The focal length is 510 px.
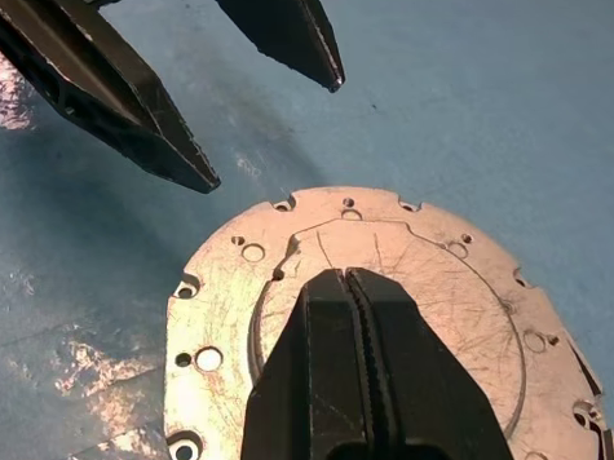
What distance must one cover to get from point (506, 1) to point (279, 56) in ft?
0.648

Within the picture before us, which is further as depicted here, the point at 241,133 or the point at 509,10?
the point at 509,10

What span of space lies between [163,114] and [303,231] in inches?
1.68

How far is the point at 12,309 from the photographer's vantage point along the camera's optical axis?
14.1 centimetres

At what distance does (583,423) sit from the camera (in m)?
0.107

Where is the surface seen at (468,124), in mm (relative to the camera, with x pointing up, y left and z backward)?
(47, -72, -230)

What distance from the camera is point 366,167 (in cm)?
20.3

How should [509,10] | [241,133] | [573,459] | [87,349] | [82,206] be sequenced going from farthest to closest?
[509,10] > [241,133] > [82,206] > [87,349] > [573,459]

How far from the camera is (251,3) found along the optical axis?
161mm

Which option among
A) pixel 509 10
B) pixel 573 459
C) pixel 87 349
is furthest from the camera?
pixel 509 10

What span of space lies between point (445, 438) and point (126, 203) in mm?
136

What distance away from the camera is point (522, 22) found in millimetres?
289

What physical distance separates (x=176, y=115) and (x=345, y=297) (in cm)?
6.3

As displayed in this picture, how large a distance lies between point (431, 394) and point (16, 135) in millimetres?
172

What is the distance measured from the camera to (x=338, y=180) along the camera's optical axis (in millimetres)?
195

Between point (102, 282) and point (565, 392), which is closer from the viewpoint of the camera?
point (565, 392)

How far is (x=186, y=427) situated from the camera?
93mm

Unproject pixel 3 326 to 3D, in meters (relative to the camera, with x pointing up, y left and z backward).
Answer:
(-0.027, 0.084, -0.137)

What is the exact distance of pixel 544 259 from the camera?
0.629 feet

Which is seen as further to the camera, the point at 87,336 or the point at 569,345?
the point at 87,336

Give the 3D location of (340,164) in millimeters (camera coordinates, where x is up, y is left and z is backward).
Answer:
(26, -13, -200)

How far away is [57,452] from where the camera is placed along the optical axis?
0.122 meters

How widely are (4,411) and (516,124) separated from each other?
22.5 cm
